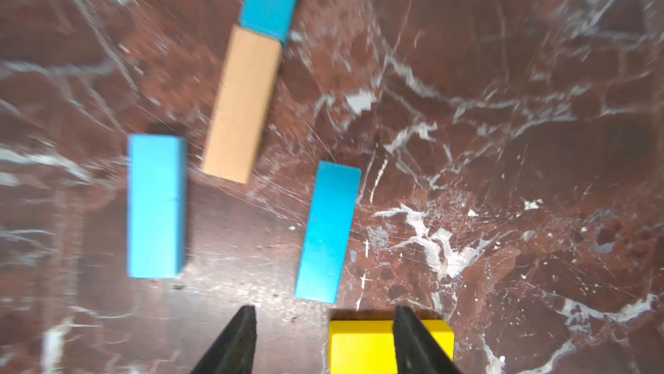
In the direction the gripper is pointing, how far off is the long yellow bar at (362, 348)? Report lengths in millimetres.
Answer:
The long yellow bar at (362, 348) is 51 mm ahead.
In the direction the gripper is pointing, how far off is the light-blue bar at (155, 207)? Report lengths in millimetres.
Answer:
The light-blue bar at (155, 207) is 77 mm ahead.
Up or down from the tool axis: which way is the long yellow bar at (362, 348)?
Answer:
For pointing at the long yellow bar at (362, 348), the required vertical shift in the end effector's frame is down.
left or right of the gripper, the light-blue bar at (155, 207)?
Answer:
Left, that's it.
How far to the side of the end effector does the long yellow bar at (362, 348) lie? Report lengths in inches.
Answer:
That's 1.0 in right.
